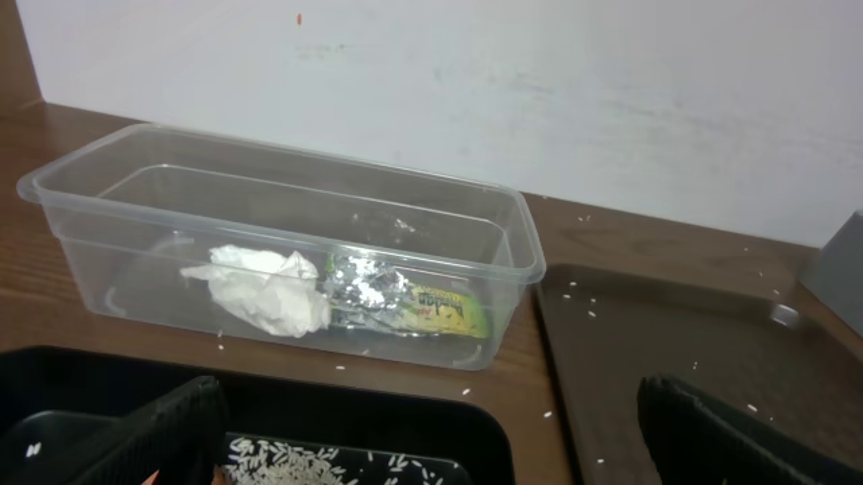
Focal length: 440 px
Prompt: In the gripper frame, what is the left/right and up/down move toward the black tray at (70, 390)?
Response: The in-plane displacement from the gripper axis to the black tray at (70, 390) amounts to 19.6 centimetres left and 10.2 centimetres down.

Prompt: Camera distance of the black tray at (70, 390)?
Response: Along the camera's viewing axis, the black tray at (70, 390) is 23.4 centimetres out.

